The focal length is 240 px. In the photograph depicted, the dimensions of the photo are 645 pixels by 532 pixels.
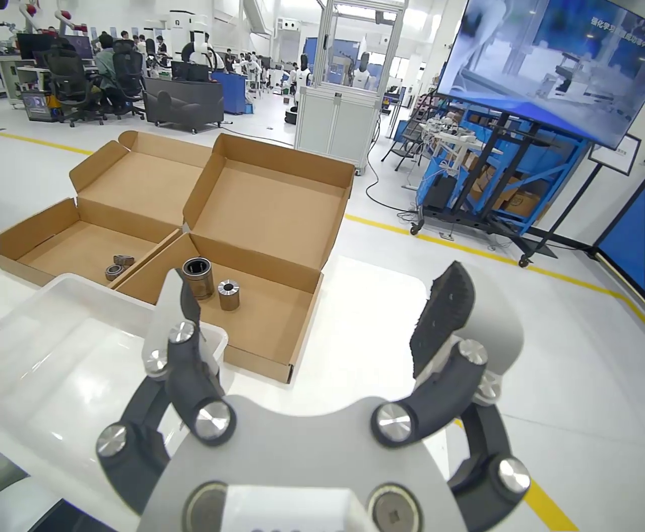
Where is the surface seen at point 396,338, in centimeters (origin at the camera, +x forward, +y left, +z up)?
(47.6, -16.2, -16.7)

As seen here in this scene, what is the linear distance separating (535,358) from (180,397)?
173.3 cm

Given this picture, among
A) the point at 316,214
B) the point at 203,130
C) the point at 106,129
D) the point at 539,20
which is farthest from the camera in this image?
the point at 203,130

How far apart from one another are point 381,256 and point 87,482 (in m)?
1.67

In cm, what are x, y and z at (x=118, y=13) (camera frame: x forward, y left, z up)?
(406.2, 373.9, 462.1)

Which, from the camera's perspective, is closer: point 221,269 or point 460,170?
point 221,269

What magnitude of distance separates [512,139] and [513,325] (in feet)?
7.63

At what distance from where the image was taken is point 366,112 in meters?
2.57

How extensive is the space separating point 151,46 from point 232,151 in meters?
4.51

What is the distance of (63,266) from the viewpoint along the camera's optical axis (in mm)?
477

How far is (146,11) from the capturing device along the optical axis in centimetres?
418.8

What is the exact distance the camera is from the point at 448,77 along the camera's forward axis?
152.0cm

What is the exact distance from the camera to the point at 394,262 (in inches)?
66.30

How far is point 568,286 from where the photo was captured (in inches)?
68.54

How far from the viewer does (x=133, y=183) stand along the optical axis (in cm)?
60.7

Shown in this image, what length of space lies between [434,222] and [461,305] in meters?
2.42

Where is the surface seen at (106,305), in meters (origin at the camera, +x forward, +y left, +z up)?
(0.378, 0.339, -0.083)

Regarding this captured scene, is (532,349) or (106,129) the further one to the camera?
(106,129)

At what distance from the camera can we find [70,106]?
108.08 inches

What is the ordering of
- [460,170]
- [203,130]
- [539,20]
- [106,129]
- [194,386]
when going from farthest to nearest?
1. [203,130]
2. [106,129]
3. [460,170]
4. [539,20]
5. [194,386]

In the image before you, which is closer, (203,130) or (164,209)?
(164,209)

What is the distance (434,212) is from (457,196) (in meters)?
0.31

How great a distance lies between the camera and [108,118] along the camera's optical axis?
3315 mm
